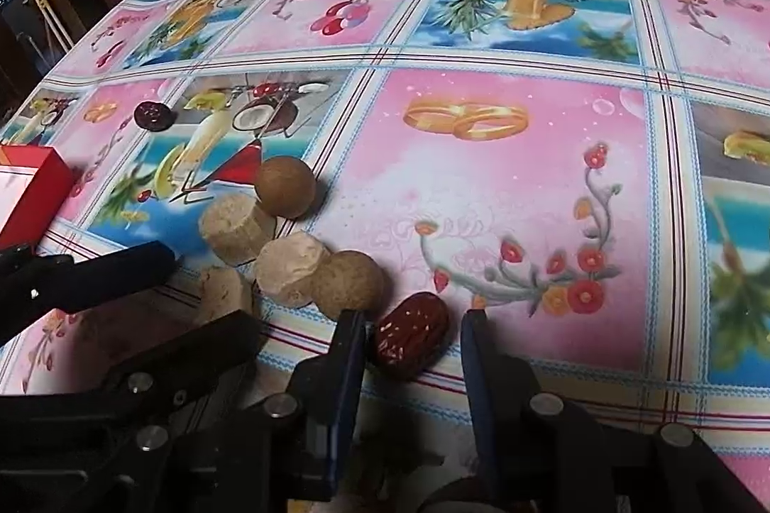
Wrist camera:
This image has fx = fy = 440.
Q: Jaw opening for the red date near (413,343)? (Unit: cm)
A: 2.7
